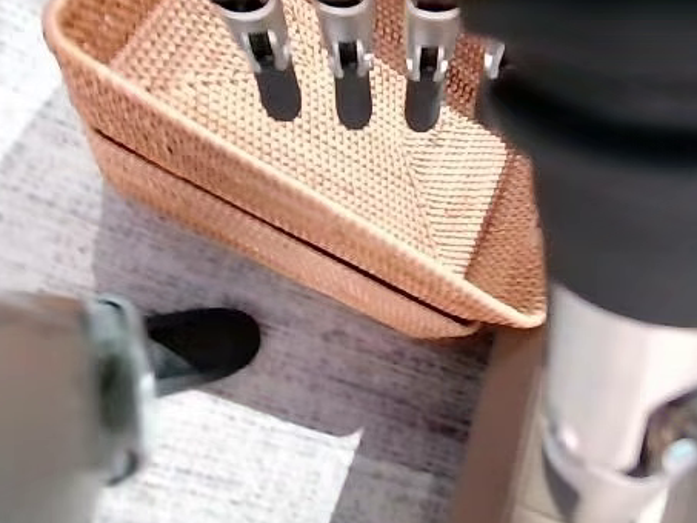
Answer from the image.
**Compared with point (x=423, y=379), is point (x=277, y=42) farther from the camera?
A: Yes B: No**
B

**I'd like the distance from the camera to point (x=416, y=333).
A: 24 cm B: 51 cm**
B

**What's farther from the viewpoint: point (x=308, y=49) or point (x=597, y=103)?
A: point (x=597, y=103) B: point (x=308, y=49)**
B

